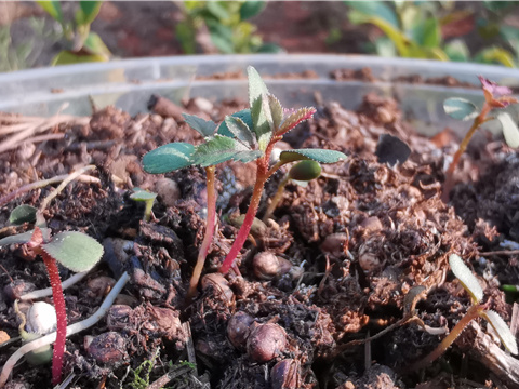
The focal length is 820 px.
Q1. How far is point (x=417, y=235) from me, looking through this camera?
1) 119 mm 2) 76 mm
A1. 1) 119 mm

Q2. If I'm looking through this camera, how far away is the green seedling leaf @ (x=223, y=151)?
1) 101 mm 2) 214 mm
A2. 1) 101 mm

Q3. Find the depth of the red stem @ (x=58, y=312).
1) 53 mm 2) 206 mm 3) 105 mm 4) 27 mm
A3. 3) 105 mm

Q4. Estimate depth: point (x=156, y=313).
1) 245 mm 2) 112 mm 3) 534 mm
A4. 2) 112 mm

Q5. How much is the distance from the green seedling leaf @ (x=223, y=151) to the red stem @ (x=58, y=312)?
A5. 30 mm

